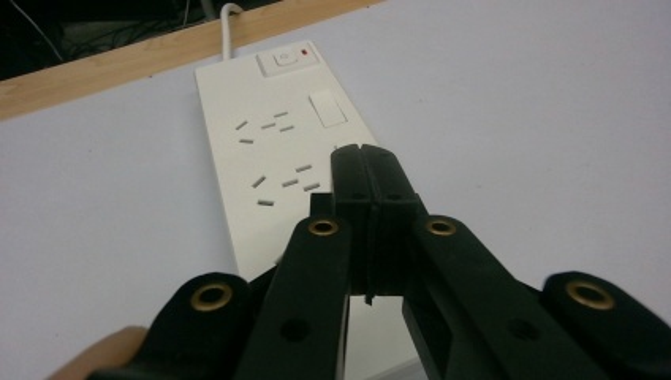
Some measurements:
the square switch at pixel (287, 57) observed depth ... 23.6 cm.
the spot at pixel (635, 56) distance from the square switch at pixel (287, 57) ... 26.3 cm.
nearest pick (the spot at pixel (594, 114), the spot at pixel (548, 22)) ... The spot at pixel (594, 114).
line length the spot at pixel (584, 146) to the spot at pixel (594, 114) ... 3.4 cm.
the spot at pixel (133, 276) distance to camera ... 17.4 cm.
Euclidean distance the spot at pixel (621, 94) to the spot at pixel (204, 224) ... 28.6 cm.
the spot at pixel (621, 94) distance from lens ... 23.5 cm.
